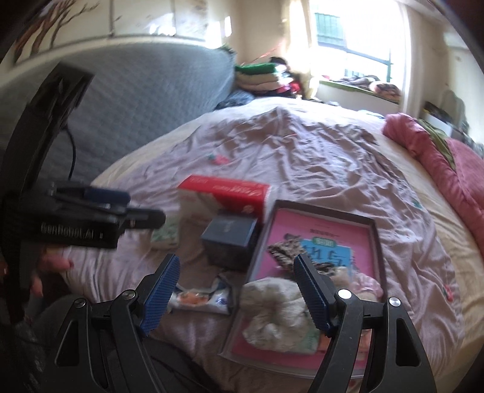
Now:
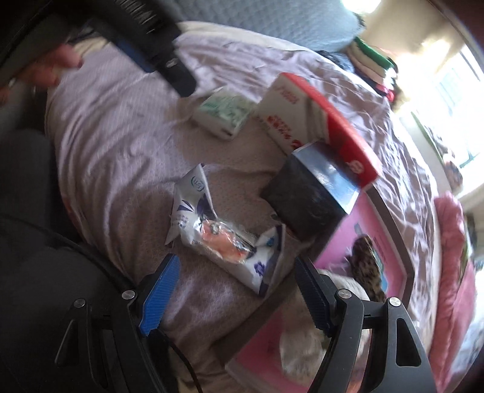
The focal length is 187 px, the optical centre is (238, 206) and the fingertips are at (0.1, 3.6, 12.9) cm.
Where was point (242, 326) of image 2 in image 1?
[229, 334]
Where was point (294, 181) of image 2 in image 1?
[213, 248]
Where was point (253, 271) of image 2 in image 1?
[216, 304]
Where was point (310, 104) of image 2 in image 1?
[200, 195]
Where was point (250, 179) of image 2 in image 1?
[200, 260]
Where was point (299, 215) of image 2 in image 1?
[231, 263]
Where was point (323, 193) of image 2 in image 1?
[227, 246]
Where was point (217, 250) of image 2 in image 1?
[192, 303]
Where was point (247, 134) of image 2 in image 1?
[186, 235]
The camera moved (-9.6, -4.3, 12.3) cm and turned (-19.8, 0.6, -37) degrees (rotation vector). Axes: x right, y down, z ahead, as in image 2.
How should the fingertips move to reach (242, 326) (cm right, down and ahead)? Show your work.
Match in image 1: (229, 334)
Lens distortion: too large to triangulate
Depth ≈ 13.0 cm
Right of the camera ≈ 0.3 cm
Down from the camera ≈ 9.8 cm
Offset = (right, down, depth) - fingertips = (0.3, 9.8, 13.0) - (0.1, 3.6, 12.9) = (0.2, 6.2, 0.1) cm
Is that point where the fingertips would close? no
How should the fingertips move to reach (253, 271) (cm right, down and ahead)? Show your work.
Match in image 1: (216, 304)
Lens distortion: too large to triangulate
Depth ≈ 14.3 cm
Right of the camera = (x - centre x) · depth / focal length = (253 - 238) · 14.3 / 187 = 1.1 cm
Down from the camera = (y - centre y) · depth / focal length = (271 - 206) · 14.3 / 187 = 5.0 cm
Offset = (right, down, depth) - fingertips = (1.1, 5.0, 14.3) - (0.1, 3.6, 12.9) = (1.0, 1.4, 1.4) cm
Is that point where the fingertips would close? maybe
